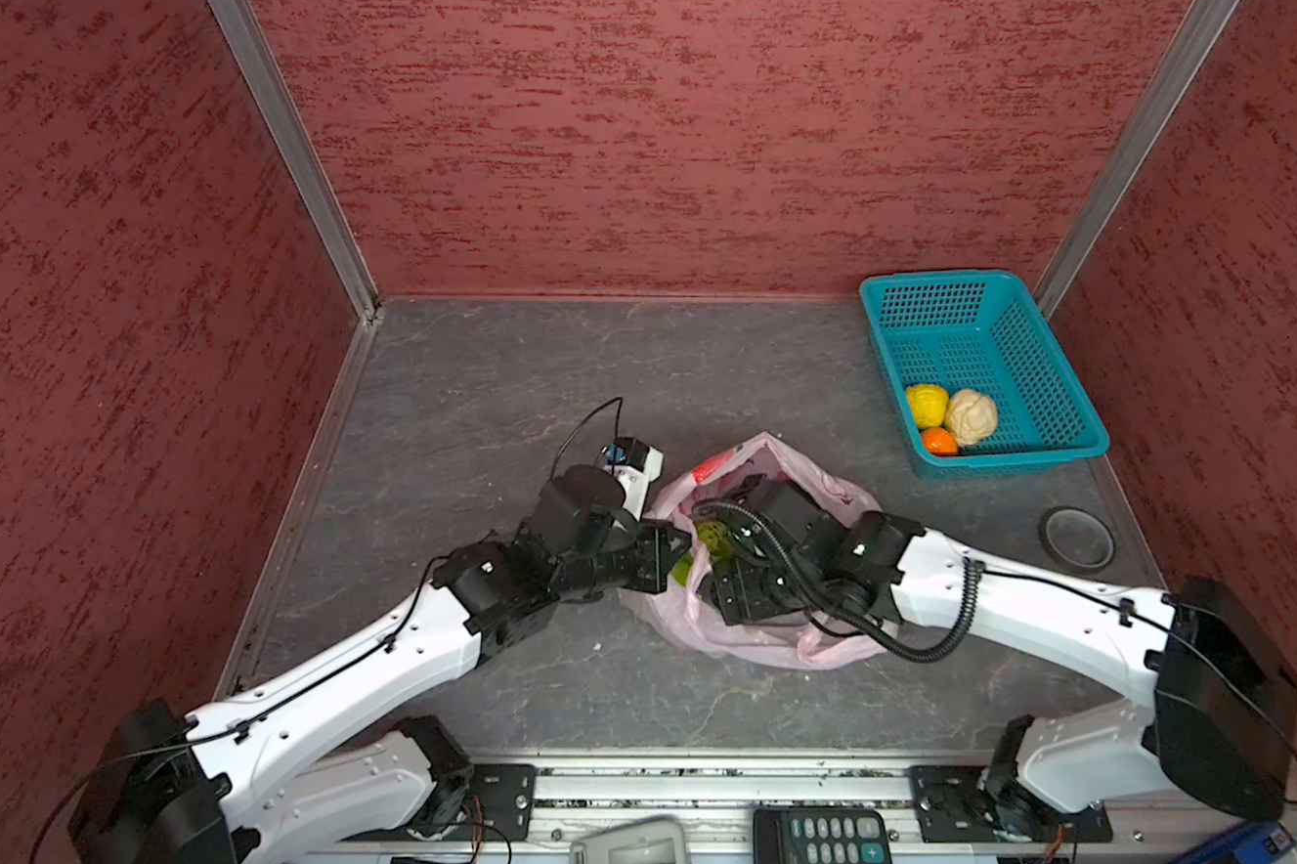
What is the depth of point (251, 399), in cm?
94.4
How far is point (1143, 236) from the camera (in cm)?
103.1
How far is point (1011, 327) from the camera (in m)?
1.13
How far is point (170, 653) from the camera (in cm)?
78.6
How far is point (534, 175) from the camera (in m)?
1.07
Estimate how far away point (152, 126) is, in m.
0.76
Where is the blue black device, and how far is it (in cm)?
(1225, 860), 69.4 cm
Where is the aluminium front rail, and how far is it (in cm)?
(715, 801), 76.8 cm
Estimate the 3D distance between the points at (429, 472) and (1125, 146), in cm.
110.7
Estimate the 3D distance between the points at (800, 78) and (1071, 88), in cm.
37.9
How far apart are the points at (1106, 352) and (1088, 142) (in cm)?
32.6
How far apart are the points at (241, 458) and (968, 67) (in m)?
1.09
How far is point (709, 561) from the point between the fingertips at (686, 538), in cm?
4.7
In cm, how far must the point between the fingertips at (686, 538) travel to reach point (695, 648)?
11.3
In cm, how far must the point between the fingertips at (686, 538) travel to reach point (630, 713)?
22.6
